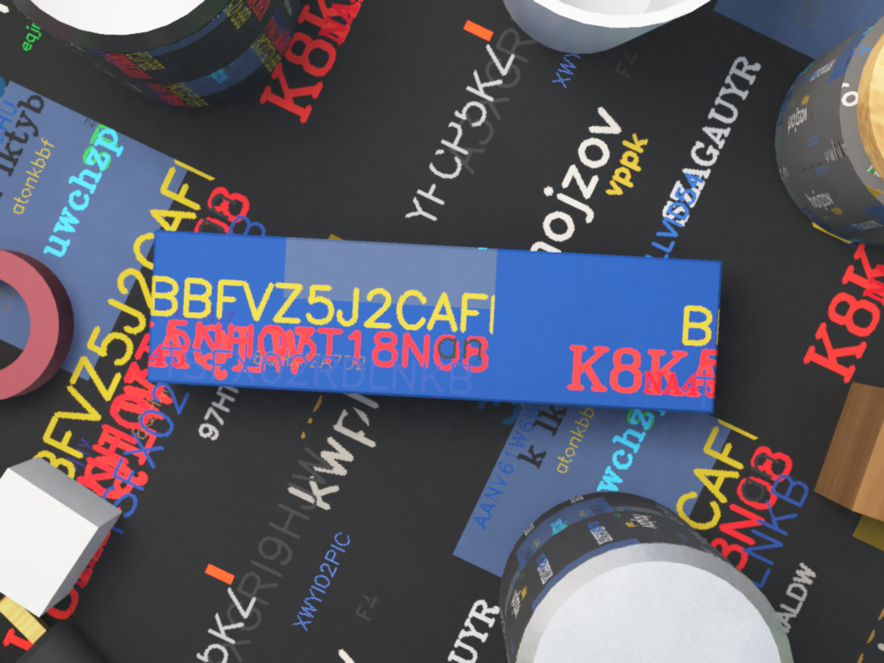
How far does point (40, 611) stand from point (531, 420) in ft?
0.559

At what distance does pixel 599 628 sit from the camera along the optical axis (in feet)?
1.206

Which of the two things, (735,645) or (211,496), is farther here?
(211,496)

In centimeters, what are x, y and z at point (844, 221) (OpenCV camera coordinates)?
(12.6, -3.4, 44.0)

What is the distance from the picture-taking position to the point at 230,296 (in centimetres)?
43.7

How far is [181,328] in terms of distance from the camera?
0.437m

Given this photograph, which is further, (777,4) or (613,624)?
(777,4)

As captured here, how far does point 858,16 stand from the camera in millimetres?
474

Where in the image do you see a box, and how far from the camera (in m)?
[434,321], 0.437 m

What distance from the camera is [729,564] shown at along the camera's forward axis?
37.2 cm

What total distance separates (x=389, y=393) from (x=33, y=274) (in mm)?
124

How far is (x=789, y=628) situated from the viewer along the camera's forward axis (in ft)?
1.568

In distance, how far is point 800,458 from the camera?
0.477 meters

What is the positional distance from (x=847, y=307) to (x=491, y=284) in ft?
0.419

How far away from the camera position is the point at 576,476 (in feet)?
1.565

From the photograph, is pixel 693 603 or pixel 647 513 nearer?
pixel 693 603

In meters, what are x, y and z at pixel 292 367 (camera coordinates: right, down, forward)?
(-0.046, 0.011, 0.437)

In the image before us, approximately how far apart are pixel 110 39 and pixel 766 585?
278mm
